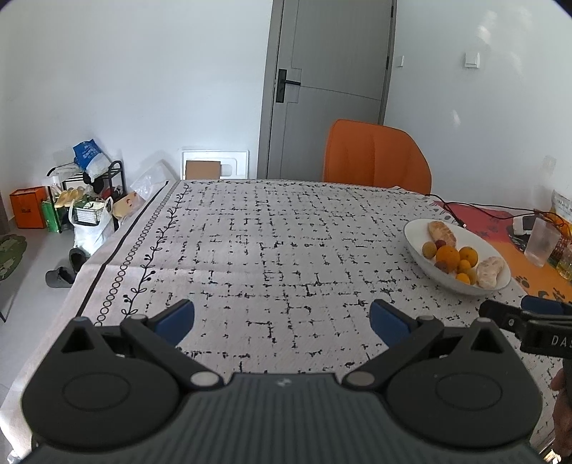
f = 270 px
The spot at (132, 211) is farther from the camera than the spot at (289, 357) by 1.30 m.
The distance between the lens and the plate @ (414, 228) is 0.42 m.
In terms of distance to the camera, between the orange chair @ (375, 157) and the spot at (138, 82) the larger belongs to the spot at (138, 82).
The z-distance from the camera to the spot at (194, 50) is 1.34 m.
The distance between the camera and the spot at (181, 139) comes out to 1.64 m.
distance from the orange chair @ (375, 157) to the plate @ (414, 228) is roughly 0.60 m
